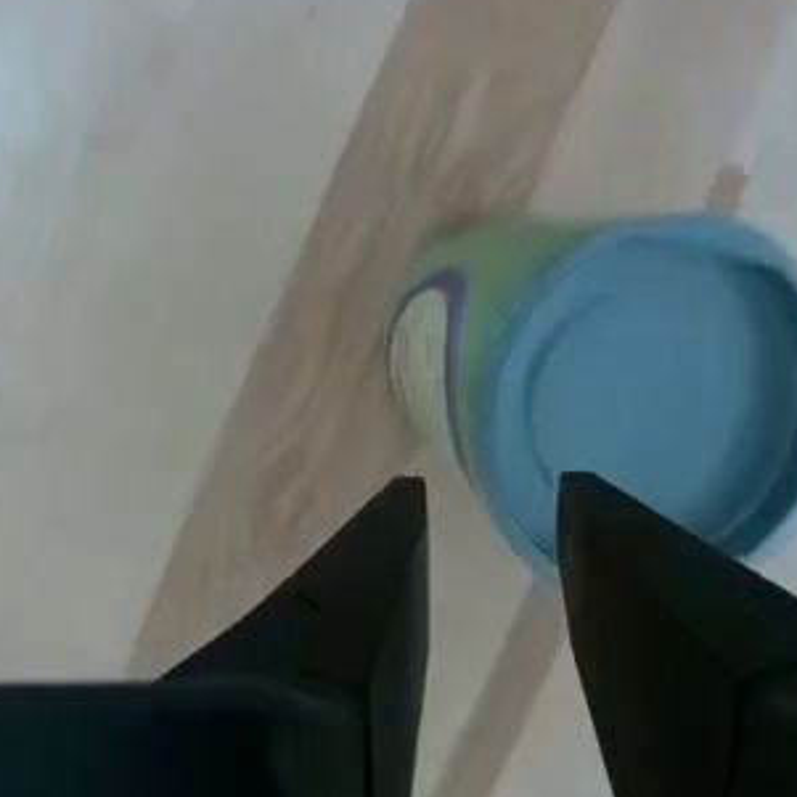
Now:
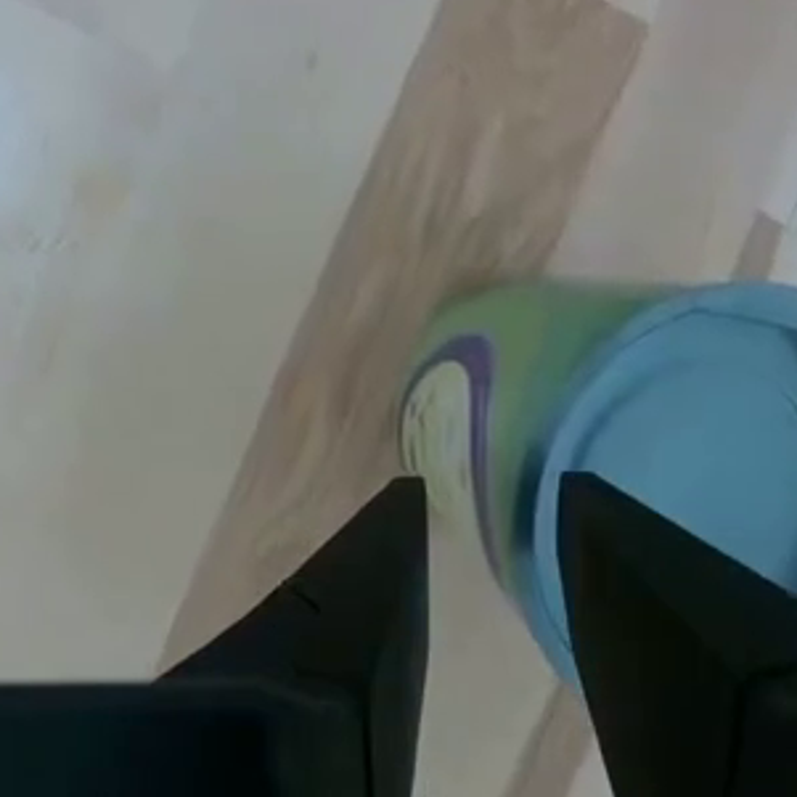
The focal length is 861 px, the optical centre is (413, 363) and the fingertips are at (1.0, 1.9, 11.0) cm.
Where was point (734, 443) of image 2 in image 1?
[678, 359]
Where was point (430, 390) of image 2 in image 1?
[414, 315]
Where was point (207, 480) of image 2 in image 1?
[211, 400]
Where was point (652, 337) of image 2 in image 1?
[596, 261]
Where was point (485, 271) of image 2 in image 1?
[470, 209]
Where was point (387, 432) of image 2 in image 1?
[377, 352]
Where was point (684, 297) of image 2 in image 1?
[631, 227]
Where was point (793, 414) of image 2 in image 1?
[724, 336]
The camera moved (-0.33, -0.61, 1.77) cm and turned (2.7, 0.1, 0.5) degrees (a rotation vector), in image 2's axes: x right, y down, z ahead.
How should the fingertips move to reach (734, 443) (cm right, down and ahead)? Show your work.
Match in image 1: (678, 359)
Lens distortion: small
Without the rotation = (678, 359) rotated by (-2.7, -0.1, -0.5) degrees = (677, 397)
Shift in x = 677 - 734 = -57 px
Pixels from centre = 677 - 413 = 264 px
Depth = (focal length × move right - pixels from centre × move ahead) / shift = (861 × (-0.33) - 264 × 1.77) / (-57) = (-284.13 - 467.28) / (-57) = -751.41 / (-57) = 13.2 cm
Right of the camera = (x - centre x) × depth / focal length = (734 - 413) × 13.2 / 861 = 4.9 cm
Down from the camera = (y - centre y) × depth / focal length = (443 - 363) × 13.2 / 861 = 1.2 cm
From the fingertips = (right, down, depth) - fingertips = (4.9, 1.2, 13.2) - (1.0, 1.9, 11.0) = (3.9, -0.7, 2.2) cm
Would closing now pinch that exact spot? no
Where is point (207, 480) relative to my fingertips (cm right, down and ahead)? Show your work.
Match in image 1: (211, 400)
Lens distortion: small
Without the rotation = (211, 400) rotated by (-2.7, -0.1, -0.5) degrees = (209, 443)
Shift in y = 443 - 480 = -37 px
Pixels from centre = 443 - 363 = 80 px
Depth = (focal length × move down - pixels from centre × move ahead) / shift = (861 × (-0.61) - 80 × 1.77) / (-37) = (-525.21 - 141.6) / (-37) = -666.81 / (-37) = 18.0 cm
Right of the camera = (x - centre x) × depth / focal length = (207 - 413) × 18.0 / 861 = -4.3 cm
Down from the camera = (y - centre y) × depth / focal length = (480 - 363) × 18.0 / 861 = 2.4 cm
From the fingertips = (right, down, depth) - fingertips = (-4.3, 2.4, 18.0) - (1.0, 1.9, 11.0) = (-5.3, 0.5, 7.0) cm
Would closing now pinch that exact spot? no
